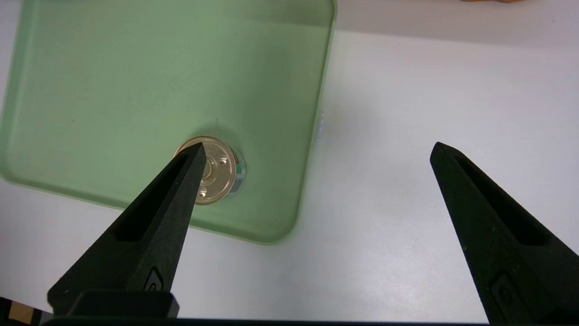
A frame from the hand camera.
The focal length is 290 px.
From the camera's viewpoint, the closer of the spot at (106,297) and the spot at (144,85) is the spot at (106,297).
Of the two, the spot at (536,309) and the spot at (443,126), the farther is the spot at (443,126).
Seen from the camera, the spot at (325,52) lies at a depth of 29.8 cm.
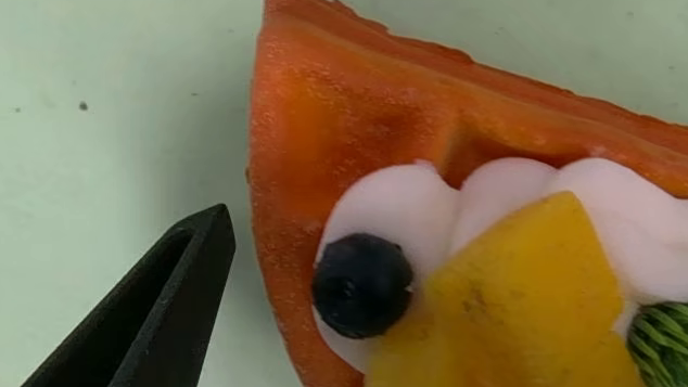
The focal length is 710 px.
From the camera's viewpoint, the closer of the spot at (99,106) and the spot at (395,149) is the spot at (395,149).
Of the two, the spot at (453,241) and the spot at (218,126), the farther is the spot at (218,126).
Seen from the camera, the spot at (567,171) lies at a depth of 7.8 cm.
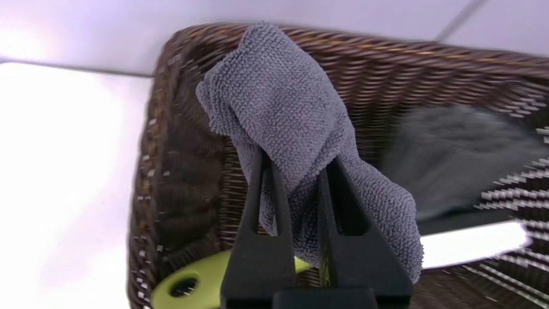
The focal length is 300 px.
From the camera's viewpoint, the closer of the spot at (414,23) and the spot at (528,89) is the spot at (414,23).
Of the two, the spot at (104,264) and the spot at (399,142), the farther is the spot at (104,264).
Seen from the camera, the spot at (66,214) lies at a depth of 26.8 cm.
